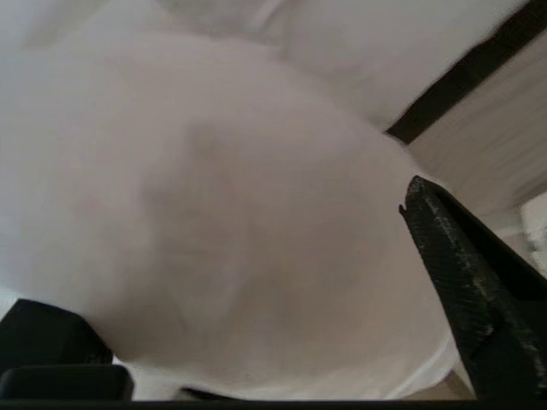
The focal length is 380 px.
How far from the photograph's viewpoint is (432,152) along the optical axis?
39.8cm

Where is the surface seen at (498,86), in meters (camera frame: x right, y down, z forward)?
(0.225, -0.119, 0.394)

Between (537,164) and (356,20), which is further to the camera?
(537,164)

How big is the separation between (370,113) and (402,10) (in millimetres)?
85

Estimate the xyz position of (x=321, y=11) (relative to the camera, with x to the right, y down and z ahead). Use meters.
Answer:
(0.037, -0.152, 0.299)

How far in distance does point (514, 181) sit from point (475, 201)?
0.044m

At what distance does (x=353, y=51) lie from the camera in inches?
12.43

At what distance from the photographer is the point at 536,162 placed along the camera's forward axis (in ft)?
1.325

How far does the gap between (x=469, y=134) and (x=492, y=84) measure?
0.053 m

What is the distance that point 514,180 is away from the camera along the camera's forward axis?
405 millimetres

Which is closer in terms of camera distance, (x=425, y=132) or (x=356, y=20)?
(x=356, y=20)

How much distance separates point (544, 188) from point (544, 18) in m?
0.171

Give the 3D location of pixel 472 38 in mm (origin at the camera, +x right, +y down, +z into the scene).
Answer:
(171, -144, 337)

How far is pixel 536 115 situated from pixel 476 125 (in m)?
0.060

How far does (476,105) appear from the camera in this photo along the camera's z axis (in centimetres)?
39.5

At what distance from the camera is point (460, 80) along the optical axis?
39.3 cm

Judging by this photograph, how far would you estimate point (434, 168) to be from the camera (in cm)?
40.0

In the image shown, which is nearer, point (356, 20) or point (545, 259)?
point (356, 20)

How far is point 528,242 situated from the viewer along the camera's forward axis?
410 mm

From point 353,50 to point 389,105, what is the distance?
6.3cm

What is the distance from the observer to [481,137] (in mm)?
399
